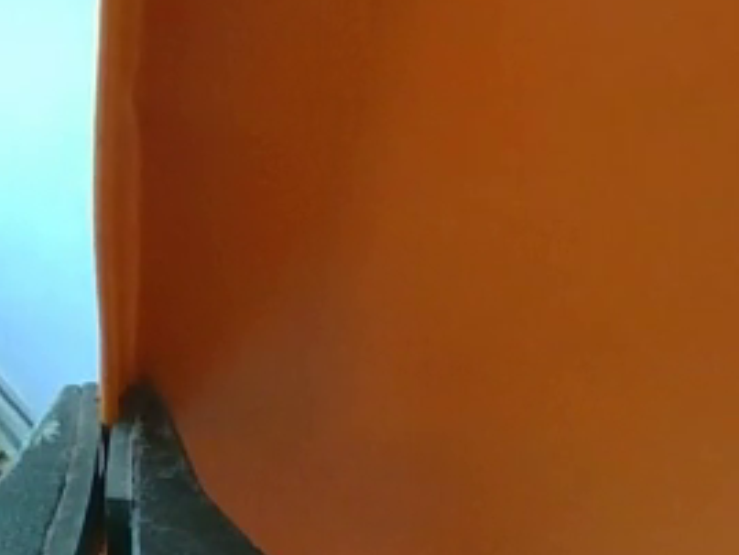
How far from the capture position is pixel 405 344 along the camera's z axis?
160 mm

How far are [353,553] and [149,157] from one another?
6.2 cm

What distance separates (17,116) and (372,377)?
773mm

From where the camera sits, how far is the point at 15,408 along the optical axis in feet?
3.161

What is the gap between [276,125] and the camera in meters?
0.148

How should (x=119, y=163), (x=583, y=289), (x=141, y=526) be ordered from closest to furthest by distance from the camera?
(x=141, y=526)
(x=119, y=163)
(x=583, y=289)

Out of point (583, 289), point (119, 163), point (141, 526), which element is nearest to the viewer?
point (141, 526)

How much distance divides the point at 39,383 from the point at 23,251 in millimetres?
116

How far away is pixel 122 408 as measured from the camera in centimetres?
13.1

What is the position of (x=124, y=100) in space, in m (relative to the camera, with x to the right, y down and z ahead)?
(-0.030, -0.021, 0.140)

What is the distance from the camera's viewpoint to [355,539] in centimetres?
16.5

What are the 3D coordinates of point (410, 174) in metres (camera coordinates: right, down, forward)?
(0.005, -0.013, 0.153)

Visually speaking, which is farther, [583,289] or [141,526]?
[583,289]

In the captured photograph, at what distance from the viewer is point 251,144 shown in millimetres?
148

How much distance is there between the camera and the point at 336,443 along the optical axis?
162mm

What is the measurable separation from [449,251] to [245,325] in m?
0.028

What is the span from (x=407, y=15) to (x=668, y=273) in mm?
49

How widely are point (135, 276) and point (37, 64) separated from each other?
0.757 meters

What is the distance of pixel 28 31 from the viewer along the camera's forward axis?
84.6 centimetres

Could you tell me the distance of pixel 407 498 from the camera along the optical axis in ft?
0.543

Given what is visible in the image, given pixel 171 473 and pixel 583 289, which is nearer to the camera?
pixel 171 473

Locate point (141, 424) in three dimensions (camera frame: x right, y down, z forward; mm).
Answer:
(-25, 16, 124)
